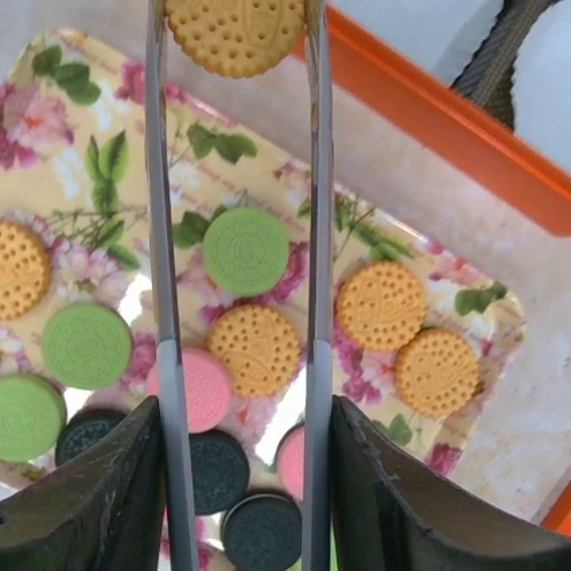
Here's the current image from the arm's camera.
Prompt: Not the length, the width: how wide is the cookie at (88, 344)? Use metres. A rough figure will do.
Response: 0.04 metres

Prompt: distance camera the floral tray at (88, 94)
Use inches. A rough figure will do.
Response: 11 inches

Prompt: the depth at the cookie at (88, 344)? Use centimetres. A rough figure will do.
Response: 29 centimetres

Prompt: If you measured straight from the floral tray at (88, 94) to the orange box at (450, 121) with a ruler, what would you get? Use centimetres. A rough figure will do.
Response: 18 centimetres

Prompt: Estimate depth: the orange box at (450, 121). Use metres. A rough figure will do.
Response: 0.28 metres

